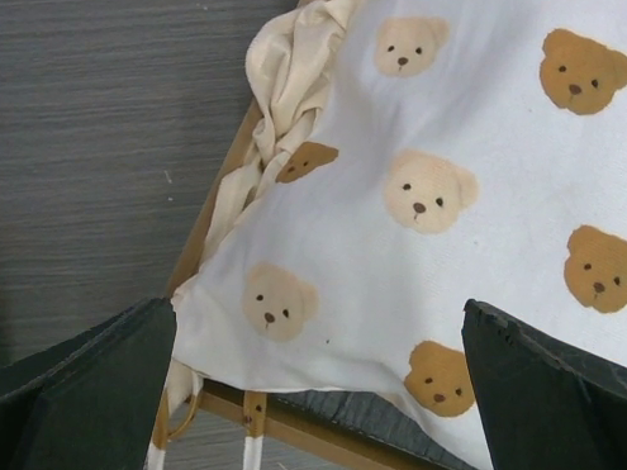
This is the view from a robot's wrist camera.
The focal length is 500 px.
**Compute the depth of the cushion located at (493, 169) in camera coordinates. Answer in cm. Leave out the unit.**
21.6

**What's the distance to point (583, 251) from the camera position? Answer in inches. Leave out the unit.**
8.3

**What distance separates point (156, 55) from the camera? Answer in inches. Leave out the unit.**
15.9

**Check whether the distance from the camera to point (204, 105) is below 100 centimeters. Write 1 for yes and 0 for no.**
1

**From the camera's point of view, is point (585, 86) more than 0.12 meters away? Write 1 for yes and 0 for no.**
1

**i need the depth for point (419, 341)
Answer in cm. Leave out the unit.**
21.2

